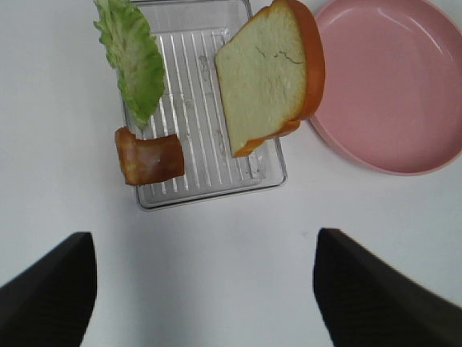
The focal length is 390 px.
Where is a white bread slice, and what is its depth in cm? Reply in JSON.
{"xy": [271, 66], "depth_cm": 31.4}
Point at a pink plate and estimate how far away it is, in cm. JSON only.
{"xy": [390, 111], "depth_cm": 43.3}
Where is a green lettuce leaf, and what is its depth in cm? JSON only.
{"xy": [134, 54], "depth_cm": 37.4}
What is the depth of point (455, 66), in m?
0.446
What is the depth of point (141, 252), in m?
0.358
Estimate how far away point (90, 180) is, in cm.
36.3
